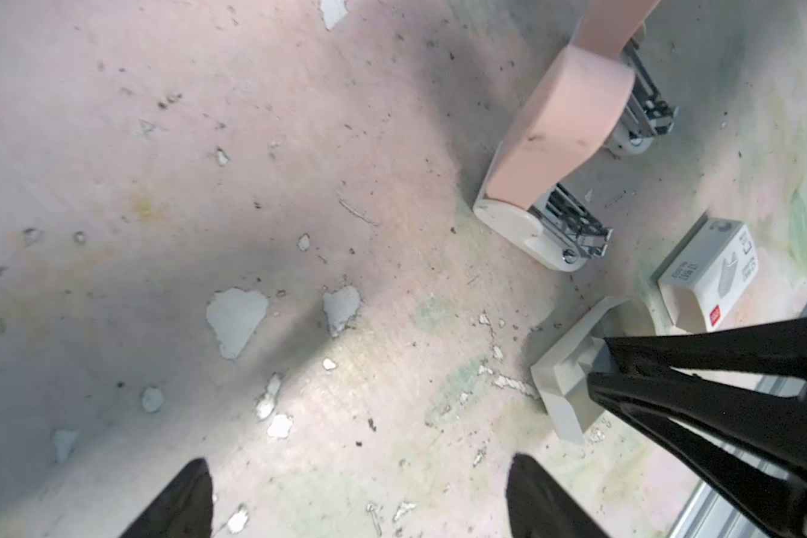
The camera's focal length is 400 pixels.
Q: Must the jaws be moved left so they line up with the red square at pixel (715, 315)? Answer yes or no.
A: no
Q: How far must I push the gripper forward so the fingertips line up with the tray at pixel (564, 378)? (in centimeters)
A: 6.7 cm in the pointing direction.
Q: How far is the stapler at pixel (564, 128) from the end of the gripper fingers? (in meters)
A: I estimate 0.090 m.
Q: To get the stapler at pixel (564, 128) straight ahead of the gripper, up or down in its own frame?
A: It's up.
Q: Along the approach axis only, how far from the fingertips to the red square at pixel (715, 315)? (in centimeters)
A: Close to 10.5 cm.
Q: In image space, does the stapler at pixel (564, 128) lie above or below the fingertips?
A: In the photo, the stapler at pixel (564, 128) is above the fingertips.
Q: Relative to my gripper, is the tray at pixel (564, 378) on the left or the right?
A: I'm going with right.
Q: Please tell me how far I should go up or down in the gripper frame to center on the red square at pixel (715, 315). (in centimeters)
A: Move 3.6 cm down.
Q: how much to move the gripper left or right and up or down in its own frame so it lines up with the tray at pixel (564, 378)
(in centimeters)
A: The gripper should go 8.9 cm right and 3.8 cm down.
